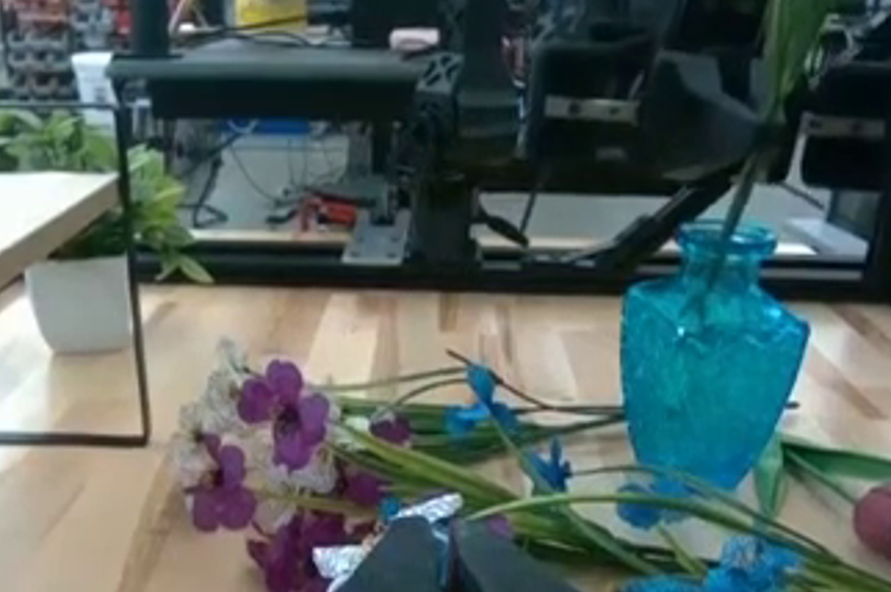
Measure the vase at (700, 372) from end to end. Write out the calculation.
Physical size ≈ 12.3 cm
Edges: (673, 468), (743, 226)
Size in the image = √((743 − 673)² + (468 − 226)²) = 252 px
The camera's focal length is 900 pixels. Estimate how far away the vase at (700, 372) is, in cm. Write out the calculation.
Depth = focal length × physical size ÷ size in the image = 900 × 12.3 ÷ 252 = 43.9 cm
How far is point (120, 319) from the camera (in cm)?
67.8
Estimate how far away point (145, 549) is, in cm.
44.4
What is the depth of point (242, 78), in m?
1.019
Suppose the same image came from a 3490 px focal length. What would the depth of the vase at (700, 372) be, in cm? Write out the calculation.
Depth = focal length × physical size ÷ size in the image = 3490 × 12.3 ÷ 252 = 170.3 cm
